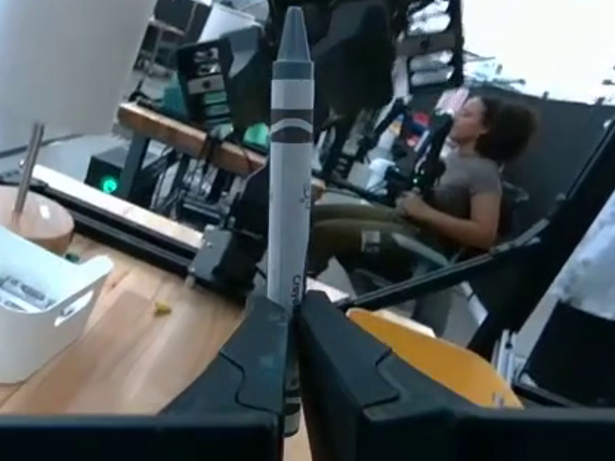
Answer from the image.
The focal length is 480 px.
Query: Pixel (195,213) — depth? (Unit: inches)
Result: 106.1 in.
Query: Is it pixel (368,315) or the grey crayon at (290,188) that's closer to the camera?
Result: The grey crayon at (290,188).
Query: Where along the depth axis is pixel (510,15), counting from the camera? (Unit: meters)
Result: 4.774 m.
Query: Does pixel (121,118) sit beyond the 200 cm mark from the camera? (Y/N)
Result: N.
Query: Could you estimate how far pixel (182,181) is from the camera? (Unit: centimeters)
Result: 289.6 cm.
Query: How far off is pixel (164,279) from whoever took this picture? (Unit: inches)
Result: 25.2 in.
